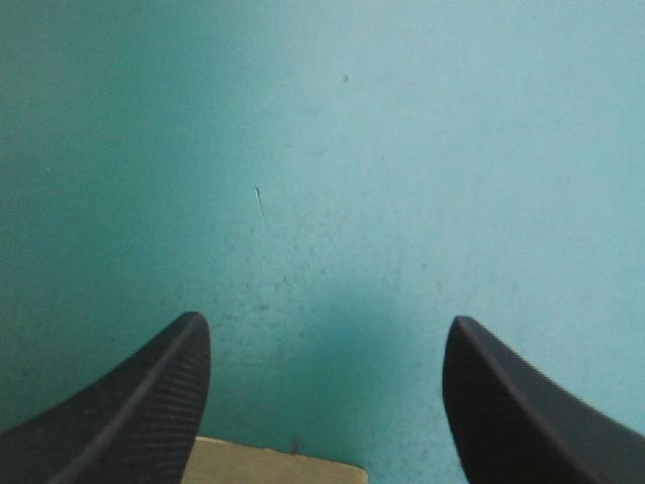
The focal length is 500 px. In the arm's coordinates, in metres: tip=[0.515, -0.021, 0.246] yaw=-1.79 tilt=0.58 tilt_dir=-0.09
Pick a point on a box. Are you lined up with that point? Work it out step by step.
Box: pixel (273, 467)
Where the gripper would land: (344, 337)
Offset right in the picture ≈ -0.037 m
Offset up in the picture ≈ -0.069 m
Picture right, in the arm's axes = (cos(yaw), sin(yaw)) = (cos(-1.79), sin(-1.79)) = (-0.217, -0.976)
Picture up, in the arm's axes = (-sin(yaw), cos(yaw)) = (0.976, -0.217)
Move = offset right * picture right + offset up * picture up = -0.037 * (-0.217, -0.976) + (-0.069) * (0.976, -0.217) = (-0.059, 0.051) m
Goal = tip + move = (0.515, -0.021) + (-0.059, 0.051) = (0.456, 0.030) m
Distance to move = sqrt((-0.059)^2 + 0.051^2) = 0.078 m
Lined up (within 0.02 m)? 0.078 >= 0.02, so no
